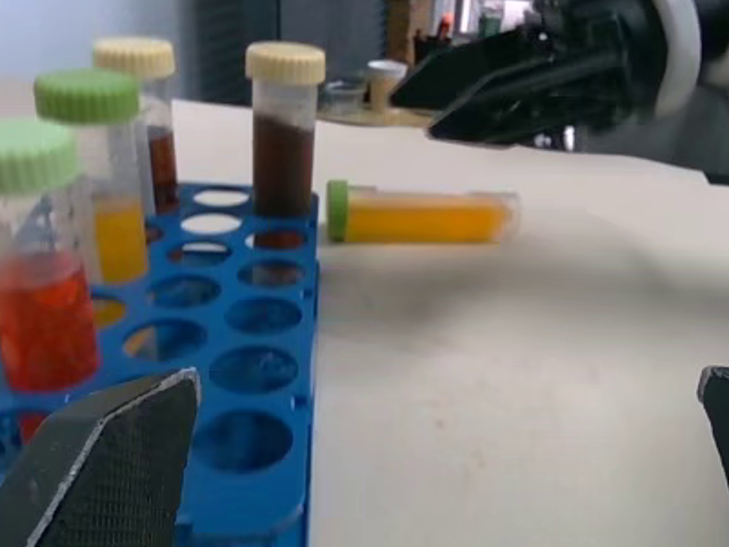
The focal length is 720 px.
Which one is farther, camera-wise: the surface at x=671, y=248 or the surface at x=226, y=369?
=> surface at x=671, y=248
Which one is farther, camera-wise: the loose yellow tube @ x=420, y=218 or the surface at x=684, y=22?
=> loose yellow tube @ x=420, y=218
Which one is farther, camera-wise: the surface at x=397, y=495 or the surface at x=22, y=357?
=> surface at x=397, y=495
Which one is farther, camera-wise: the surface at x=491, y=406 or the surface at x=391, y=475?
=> surface at x=491, y=406
